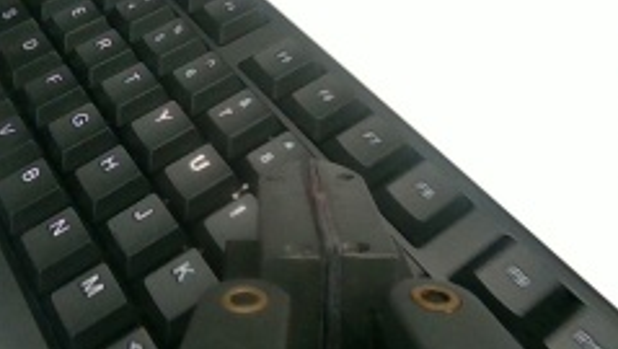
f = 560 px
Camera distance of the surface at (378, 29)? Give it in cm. 20.4 cm
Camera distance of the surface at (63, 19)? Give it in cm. 17.3 cm
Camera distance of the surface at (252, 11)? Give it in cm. 17.5 cm
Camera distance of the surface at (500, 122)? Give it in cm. 18.2 cm
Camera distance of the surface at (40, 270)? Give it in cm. 12.5 cm
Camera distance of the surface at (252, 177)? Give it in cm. 14.2 cm
